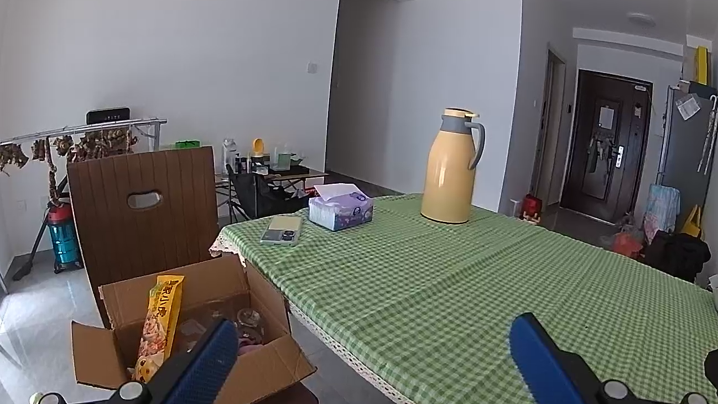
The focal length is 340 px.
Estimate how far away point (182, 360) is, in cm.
8.2
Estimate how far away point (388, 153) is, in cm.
411.5
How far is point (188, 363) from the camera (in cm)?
8.0
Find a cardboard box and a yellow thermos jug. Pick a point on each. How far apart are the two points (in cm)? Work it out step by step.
Cardboard box: at (214, 286), depth ≈ 61.3 cm
Yellow thermos jug: at (448, 191), depth ≈ 91.5 cm
Gap in the image plane ≈ 55.7 cm
Depth gap = 91.5 - 61.3 = 30.2 cm
Total distance = sqrt(gap in the image plane^2 + depth gap^2) = sqrt(55.7^2 + 30.2^2) = 63.4 cm
